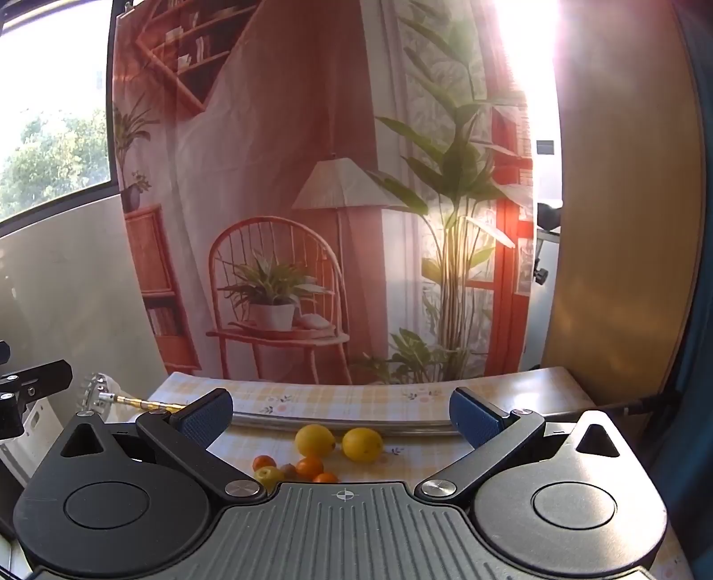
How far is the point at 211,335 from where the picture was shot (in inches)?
39.83

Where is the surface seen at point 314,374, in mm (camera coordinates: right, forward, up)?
(-126, 987, -256)

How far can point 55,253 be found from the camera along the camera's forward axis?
0.942m

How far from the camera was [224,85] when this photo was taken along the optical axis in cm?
72.8

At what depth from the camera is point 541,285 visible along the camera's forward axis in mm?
947

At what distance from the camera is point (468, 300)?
82.7 cm

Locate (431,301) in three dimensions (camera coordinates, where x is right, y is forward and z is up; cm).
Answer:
(19.4, 85.1, -2.7)

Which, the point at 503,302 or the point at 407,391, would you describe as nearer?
the point at 407,391

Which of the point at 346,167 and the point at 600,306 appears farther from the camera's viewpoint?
the point at 346,167

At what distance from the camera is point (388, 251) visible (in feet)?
2.717

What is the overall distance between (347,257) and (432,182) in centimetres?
28.5

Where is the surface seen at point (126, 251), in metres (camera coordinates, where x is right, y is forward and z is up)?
(-0.931, 1.130, 0.173)

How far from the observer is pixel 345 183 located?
78.1cm

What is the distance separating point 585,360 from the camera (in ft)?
1.918

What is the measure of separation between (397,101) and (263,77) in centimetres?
34.6

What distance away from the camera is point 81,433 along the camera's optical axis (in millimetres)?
64

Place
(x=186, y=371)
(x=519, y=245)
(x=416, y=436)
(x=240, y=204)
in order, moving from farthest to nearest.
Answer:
(x=186, y=371) → (x=240, y=204) → (x=519, y=245) → (x=416, y=436)

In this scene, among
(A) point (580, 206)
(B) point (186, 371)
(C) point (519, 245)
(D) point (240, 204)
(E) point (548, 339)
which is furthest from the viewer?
(B) point (186, 371)

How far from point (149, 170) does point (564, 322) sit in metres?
1.192

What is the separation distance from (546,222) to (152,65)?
1.301 meters

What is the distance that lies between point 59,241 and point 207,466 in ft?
4.848

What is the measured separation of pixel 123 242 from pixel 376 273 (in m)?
1.037

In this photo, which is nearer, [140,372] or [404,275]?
[404,275]
